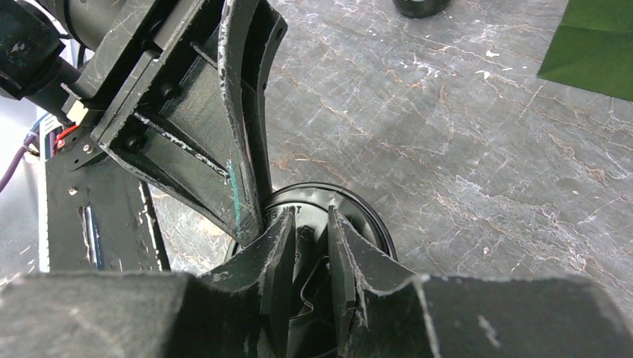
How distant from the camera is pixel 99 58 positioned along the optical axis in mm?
134

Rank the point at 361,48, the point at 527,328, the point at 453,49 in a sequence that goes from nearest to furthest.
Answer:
the point at 527,328
the point at 453,49
the point at 361,48

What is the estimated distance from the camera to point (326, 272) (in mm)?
148

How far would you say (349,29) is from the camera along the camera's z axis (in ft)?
1.179

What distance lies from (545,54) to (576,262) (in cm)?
18.0

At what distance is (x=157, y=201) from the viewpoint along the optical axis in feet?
1.071

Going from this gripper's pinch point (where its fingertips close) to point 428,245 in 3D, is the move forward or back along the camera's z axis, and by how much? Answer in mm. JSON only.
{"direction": "forward", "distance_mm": 85}

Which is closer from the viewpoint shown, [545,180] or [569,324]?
[569,324]

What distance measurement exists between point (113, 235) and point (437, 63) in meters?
0.359

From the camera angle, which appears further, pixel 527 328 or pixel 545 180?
pixel 545 180

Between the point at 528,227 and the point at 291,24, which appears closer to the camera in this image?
the point at 528,227

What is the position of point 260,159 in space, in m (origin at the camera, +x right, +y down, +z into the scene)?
(-0.030, -0.011, 0.174)

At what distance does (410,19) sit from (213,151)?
287 millimetres

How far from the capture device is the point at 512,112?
26.2cm

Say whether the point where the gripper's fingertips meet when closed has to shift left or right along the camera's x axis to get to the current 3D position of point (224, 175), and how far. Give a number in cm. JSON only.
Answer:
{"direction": "left", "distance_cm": 4.1}

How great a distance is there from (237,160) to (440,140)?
0.186 meters

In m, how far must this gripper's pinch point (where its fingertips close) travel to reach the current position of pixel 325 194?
0.019

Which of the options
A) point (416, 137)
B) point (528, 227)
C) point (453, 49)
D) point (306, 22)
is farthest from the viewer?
point (306, 22)

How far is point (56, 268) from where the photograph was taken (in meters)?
0.319

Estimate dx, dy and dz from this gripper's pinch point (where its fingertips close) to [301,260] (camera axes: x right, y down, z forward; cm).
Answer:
(-0.5, 2.1, 0.3)

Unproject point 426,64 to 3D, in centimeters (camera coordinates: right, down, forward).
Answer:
(10.7, -11.1, 30.7)

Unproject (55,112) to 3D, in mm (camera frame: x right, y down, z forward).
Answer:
(-315, -82, 388)

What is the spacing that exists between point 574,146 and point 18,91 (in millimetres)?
525

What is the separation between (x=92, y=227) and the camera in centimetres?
33.1

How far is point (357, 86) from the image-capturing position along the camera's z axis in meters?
0.320

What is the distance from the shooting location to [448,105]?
0.281m

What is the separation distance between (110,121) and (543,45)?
1.104 feet
